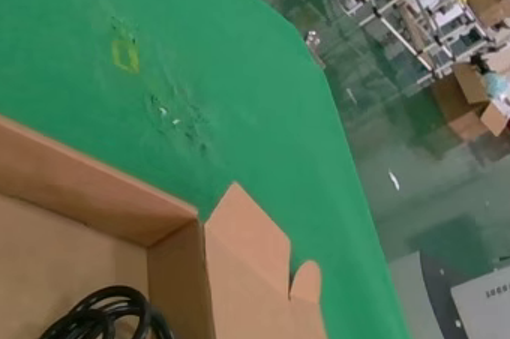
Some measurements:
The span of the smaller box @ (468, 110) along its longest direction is 2 ft.
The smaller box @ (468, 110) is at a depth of 16 ft.
